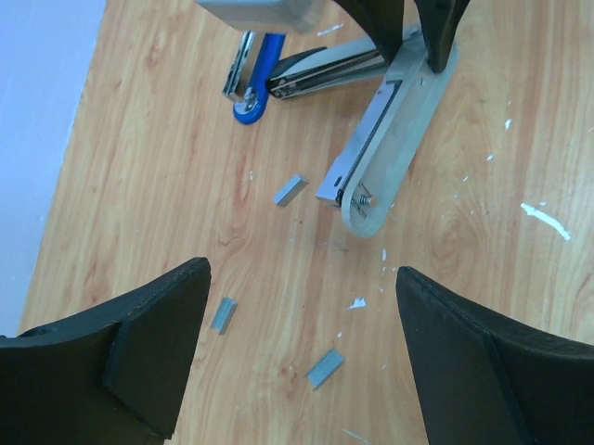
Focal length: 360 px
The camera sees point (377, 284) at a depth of 0.273 meters.
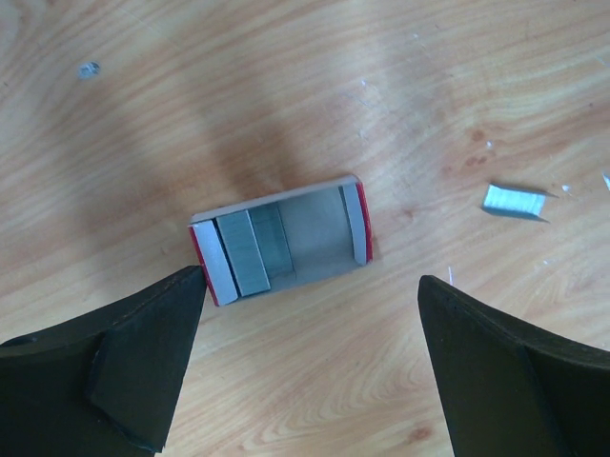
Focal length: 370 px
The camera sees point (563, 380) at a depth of 0.062 meters.
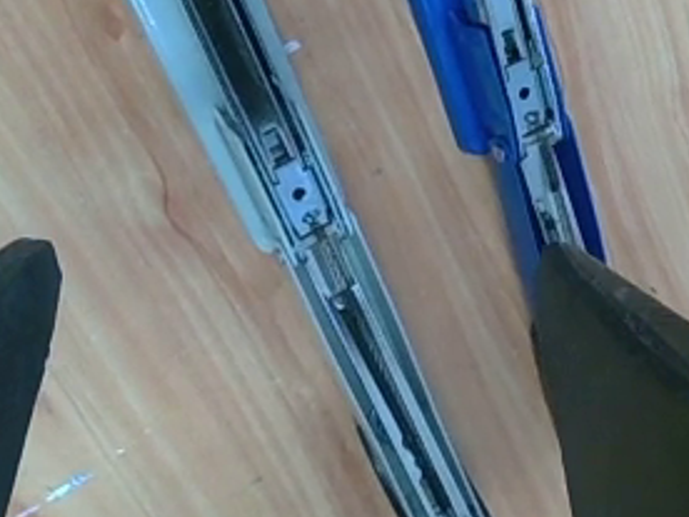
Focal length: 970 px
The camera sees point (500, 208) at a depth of 0.335 meters.
